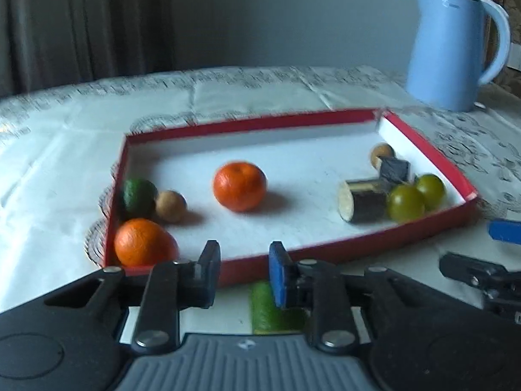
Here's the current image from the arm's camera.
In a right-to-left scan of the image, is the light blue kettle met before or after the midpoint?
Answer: Before
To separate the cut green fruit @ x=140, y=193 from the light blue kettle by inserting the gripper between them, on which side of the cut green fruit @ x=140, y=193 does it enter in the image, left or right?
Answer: Right
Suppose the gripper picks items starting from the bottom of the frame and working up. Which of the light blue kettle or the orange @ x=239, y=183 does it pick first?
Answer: The orange
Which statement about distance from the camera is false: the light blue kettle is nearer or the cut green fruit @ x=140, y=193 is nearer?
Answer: The light blue kettle is nearer
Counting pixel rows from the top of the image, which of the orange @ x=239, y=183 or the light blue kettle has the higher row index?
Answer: The orange
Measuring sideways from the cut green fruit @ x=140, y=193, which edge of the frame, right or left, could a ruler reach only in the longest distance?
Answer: Right
